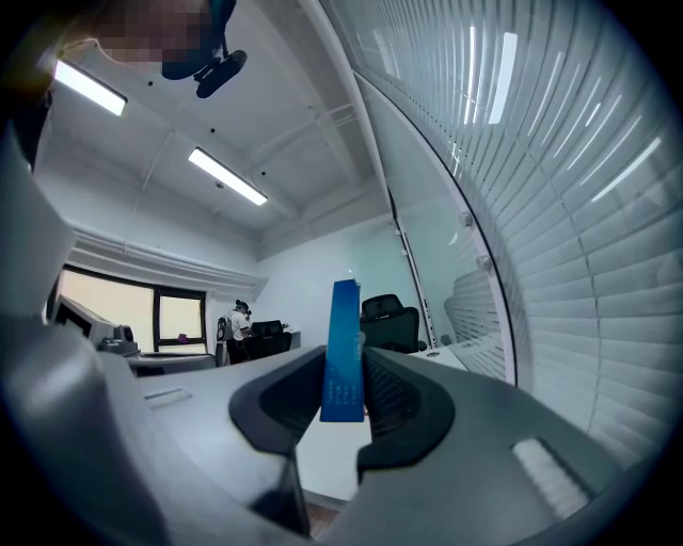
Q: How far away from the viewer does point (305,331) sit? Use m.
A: Roughly 2.73 m
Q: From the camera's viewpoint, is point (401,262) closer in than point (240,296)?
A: Yep
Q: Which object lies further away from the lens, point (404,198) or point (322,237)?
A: Point (322,237)
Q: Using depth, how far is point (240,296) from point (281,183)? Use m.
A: Roughly 2.52 m
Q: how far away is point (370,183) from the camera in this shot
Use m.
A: Roughly 2.94 m
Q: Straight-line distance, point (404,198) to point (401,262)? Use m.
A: Roughly 1.45 m
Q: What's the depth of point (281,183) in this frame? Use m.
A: Roughly 2.75 m
